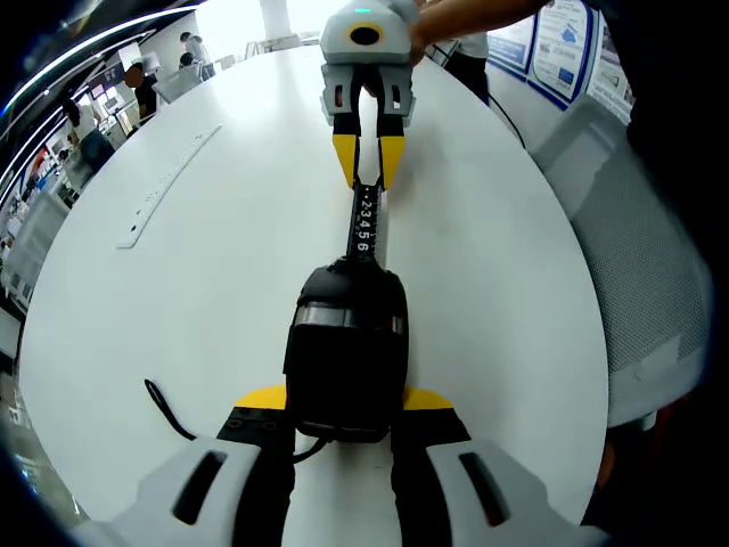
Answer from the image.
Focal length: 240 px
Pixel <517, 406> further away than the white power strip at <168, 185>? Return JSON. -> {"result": false}
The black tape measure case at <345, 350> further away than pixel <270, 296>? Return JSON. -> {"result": false}
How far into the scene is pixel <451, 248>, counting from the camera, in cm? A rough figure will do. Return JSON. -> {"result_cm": 20}
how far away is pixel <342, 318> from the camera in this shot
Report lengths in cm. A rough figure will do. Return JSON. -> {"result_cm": 8}
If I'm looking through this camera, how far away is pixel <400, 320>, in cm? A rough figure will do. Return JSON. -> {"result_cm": 8}
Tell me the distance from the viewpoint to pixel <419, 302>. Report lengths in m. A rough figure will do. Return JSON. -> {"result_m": 0.17}
